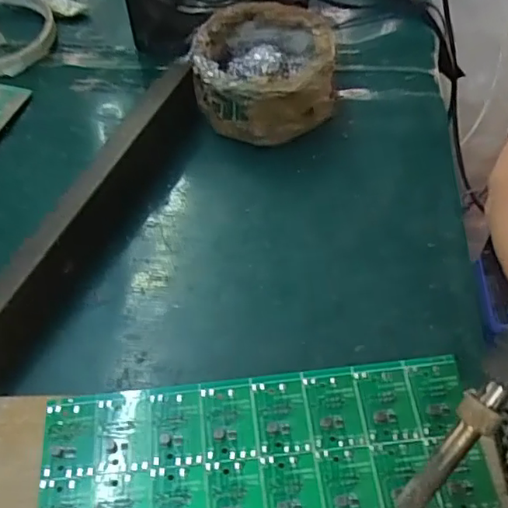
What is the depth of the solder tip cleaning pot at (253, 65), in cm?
34.5
